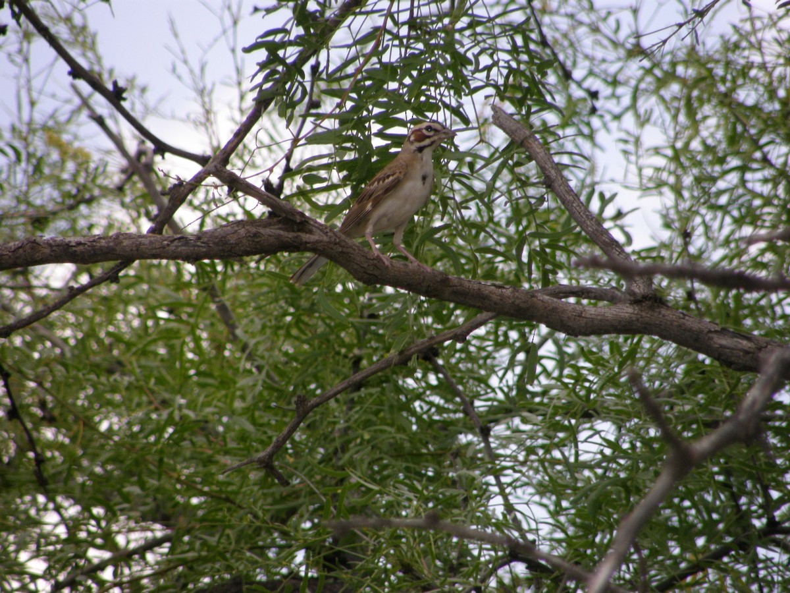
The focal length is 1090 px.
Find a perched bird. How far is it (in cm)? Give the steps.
Position in the image: (390, 196)
Edges: (300, 284), (447, 128)
Size in pixels = sqrt((447 - 300)^2 + (284 - 128)^2) = 214 px
True size: about 16.0 cm
Depth = focal length * true size / size in pixels = 1090 * 16.0 / 214 = 81.5 cm
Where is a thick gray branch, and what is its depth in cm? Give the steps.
Position in the image: (568, 195)
Edges: (495, 105), (648, 295)
Size in pixels = sqrt((648 - 495)^2 + (295 - 105)^2) = 244 px
True size: about 16.4 cm
Depth = focal length * true size / size in pixels = 1090 * 16.4 / 244 = 73.3 cm
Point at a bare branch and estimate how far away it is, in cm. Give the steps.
Position in the image: (357, 379)
Edges: (222, 472), (492, 313)
Size in pixels = sqrt((492 - 222)^2 + (472 - 313)^2) = 313 px
True size: about 20.7 cm
Depth = focal length * true size / size in pixels = 1090 * 20.7 / 313 = 72.1 cm
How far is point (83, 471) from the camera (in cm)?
85.2
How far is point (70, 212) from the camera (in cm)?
102.5
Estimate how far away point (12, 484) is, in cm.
85.9
